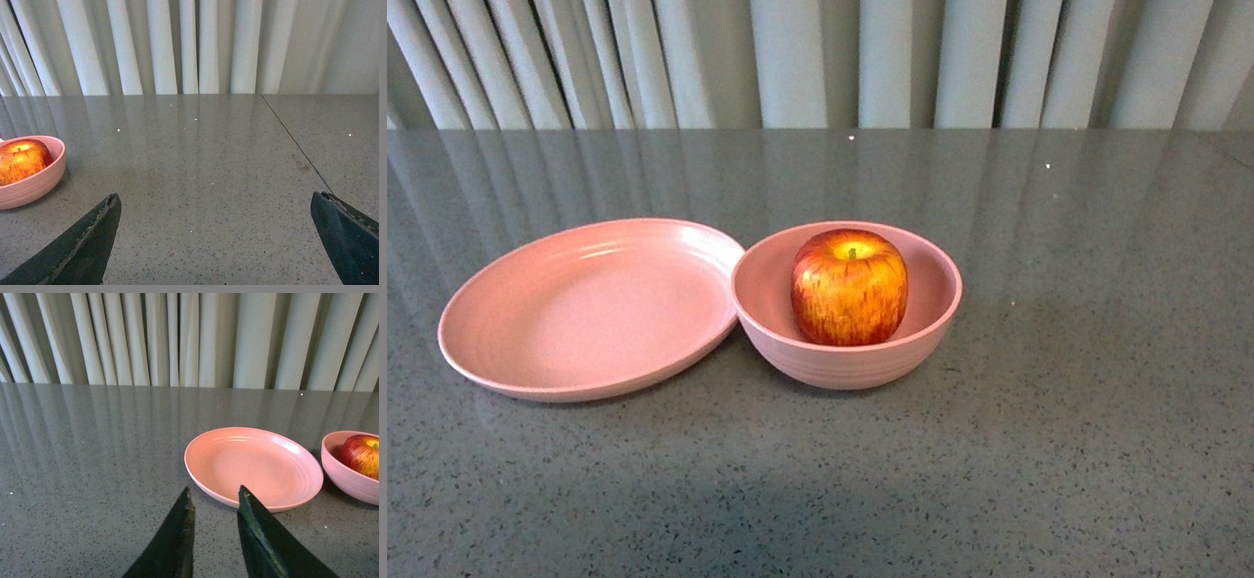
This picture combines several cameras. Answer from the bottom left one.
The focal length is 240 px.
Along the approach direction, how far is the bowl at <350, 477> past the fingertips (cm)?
About 14.3 cm.
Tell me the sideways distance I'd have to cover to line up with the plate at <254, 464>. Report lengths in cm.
Roughly 9.4 cm to the right.
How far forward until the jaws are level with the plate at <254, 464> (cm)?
22.7 cm in the pointing direction.
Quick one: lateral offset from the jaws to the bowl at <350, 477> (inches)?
Approximately 7.2 in to the right.
